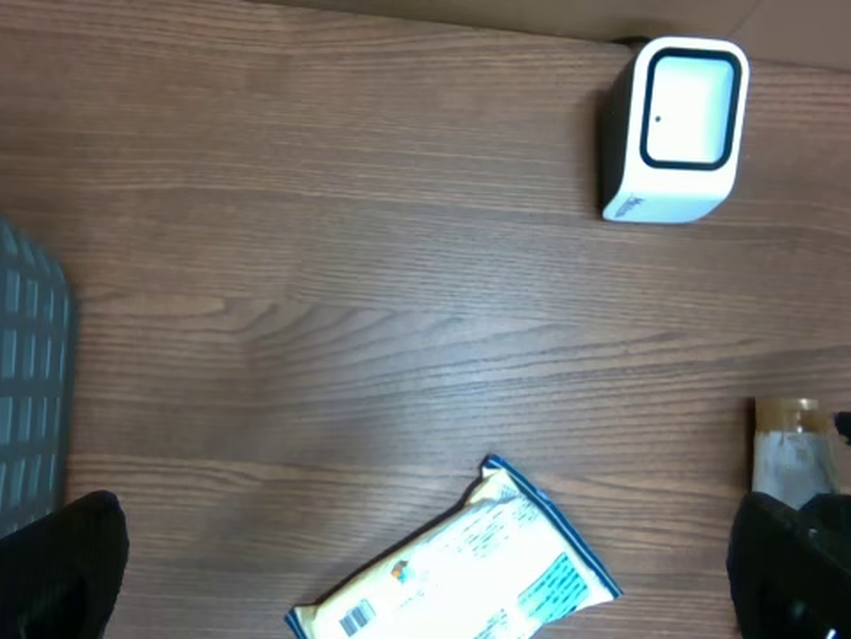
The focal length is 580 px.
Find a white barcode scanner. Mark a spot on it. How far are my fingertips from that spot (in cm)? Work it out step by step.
Where the fingertips would meet: pixel (412, 525), depth ≈ 9.5 cm
White barcode scanner: pixel (672, 114), depth ≈ 41.8 cm
Ahead = object depth - fingertip depth = 41.8 - 9.5 = 32.3 cm
Right of the fingertips ≈ 18.7 cm
Down from the fingertips ≈ -18.5 cm
Straight-line distance = √(ahead² + right² + down²) = √(32.3² + 18.7² + (-18.5)²) = 41.7 cm
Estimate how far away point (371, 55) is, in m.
0.485
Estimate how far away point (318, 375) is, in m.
0.447
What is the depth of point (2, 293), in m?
0.307
